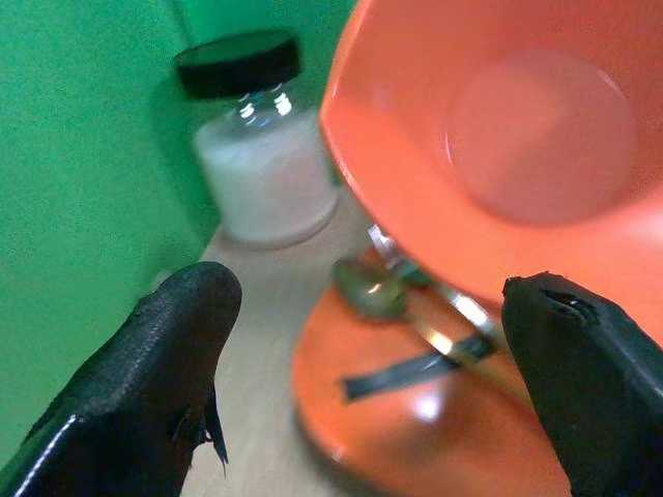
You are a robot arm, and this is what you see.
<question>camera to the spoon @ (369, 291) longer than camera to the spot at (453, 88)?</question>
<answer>Yes.</answer>
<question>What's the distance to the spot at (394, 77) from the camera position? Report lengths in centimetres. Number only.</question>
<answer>17.4</answer>
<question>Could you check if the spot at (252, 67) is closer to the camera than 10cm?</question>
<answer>No.</answer>
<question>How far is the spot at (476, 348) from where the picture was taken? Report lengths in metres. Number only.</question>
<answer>0.231</answer>
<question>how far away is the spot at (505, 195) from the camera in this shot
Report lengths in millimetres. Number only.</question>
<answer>195</answer>
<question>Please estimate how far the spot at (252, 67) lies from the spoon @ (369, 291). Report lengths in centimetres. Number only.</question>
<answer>16.8</answer>
